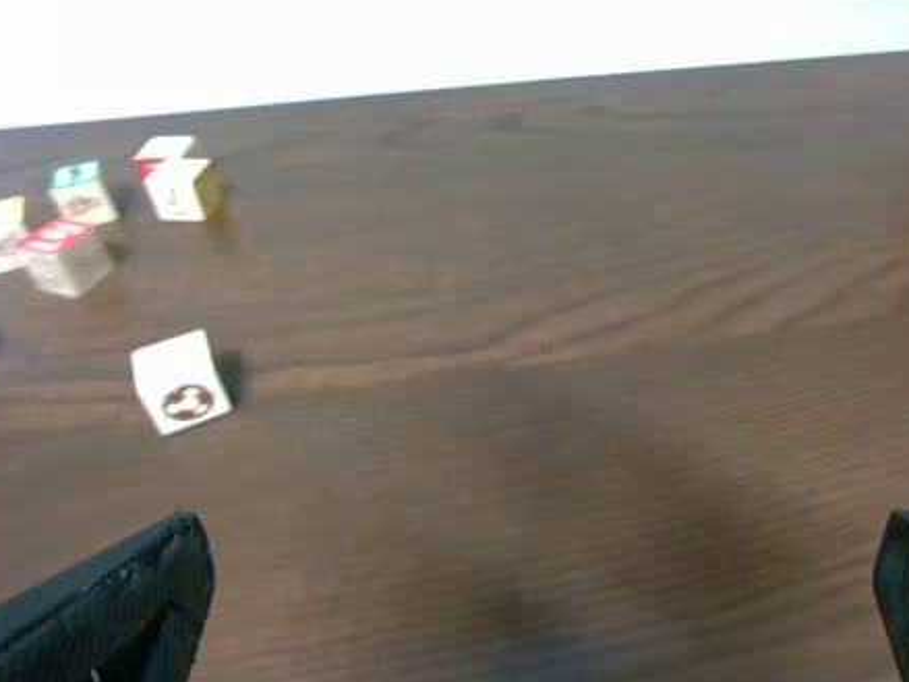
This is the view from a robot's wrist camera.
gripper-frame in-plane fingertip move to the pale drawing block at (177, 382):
155 millimetres left and 71 millimetres down.
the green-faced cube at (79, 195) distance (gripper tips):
437 millimetres.
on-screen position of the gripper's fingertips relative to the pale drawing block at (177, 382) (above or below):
Below.
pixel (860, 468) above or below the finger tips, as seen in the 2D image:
Above.
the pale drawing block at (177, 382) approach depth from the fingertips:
180 millimetres.
